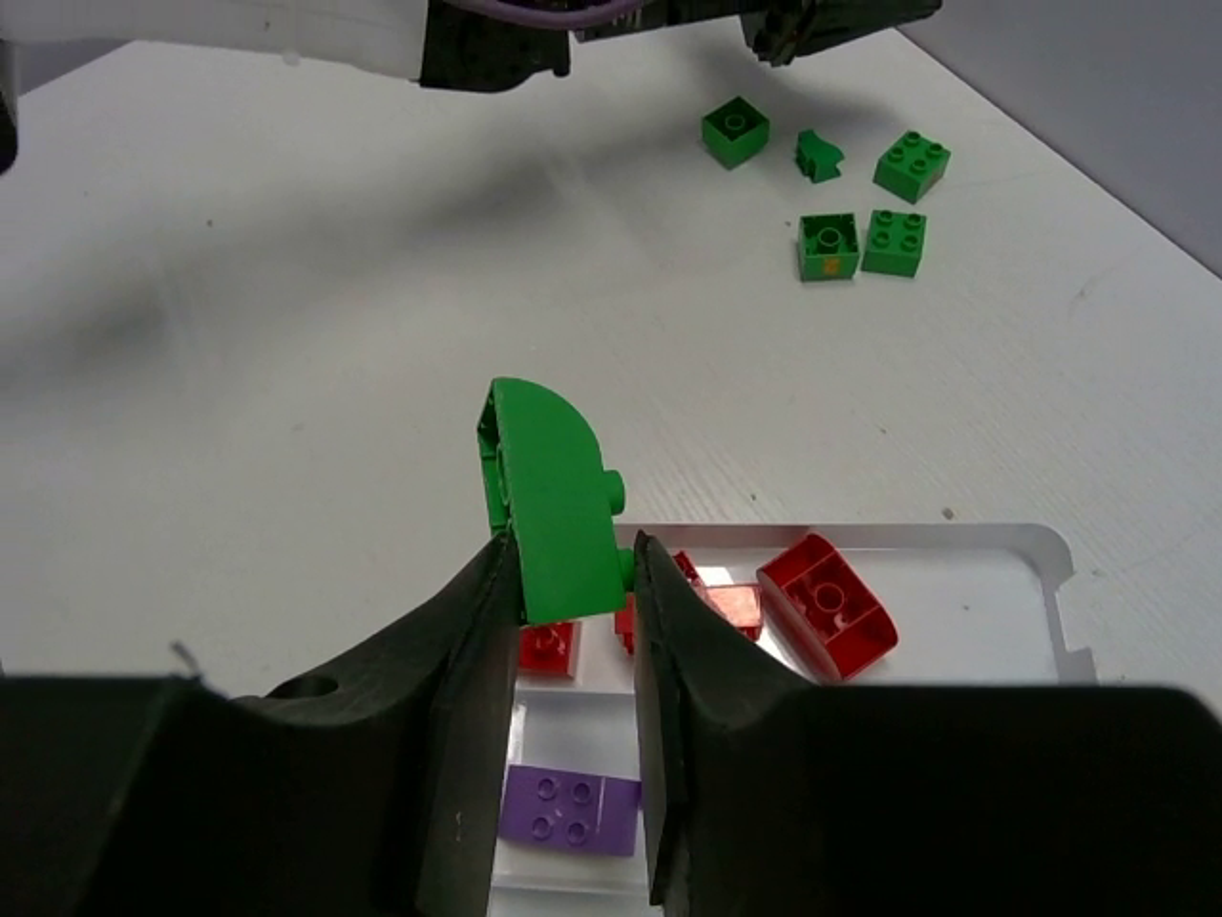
The green four-stud lego at (829, 253) narrower than 0.02 meters?

no

To get to the white tray at (965, 591), what vertical direction in the photo does the green brick at (909, 170) need to move in?

down

Is the green brick at (909, 170) narrow enough for the robot's fingers, which open to 0.015 meters?

no

Using the wrist camera's axes, express the position of the white tray at (965, 591) relative to the green four-stud lego at (829, 253) as left/right, up/down and forward/back distances.

right by 0.045 meters / down by 0.188 meters / back by 0.076 meters

